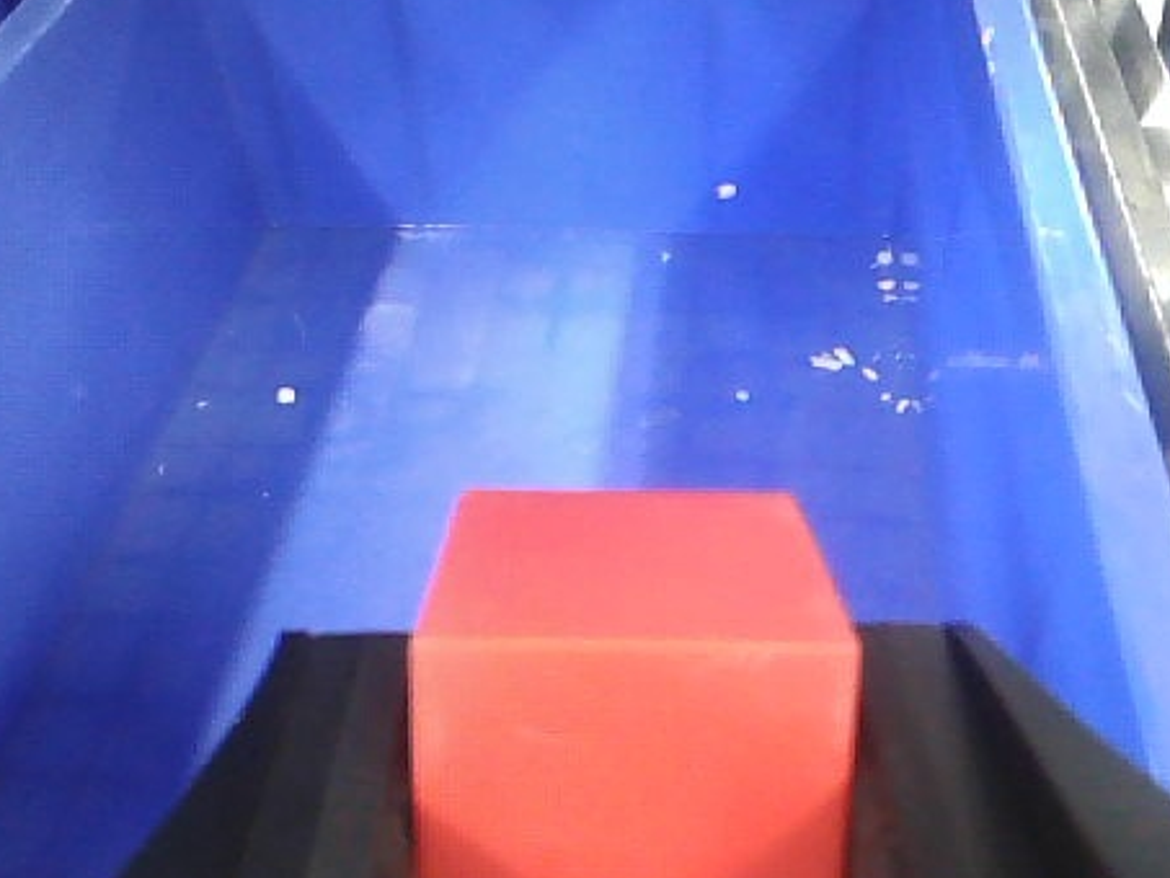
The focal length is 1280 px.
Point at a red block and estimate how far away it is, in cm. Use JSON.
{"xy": [639, 657], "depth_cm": 9.9}
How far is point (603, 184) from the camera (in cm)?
61.2
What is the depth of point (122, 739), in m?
0.428
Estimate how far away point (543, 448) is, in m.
0.517
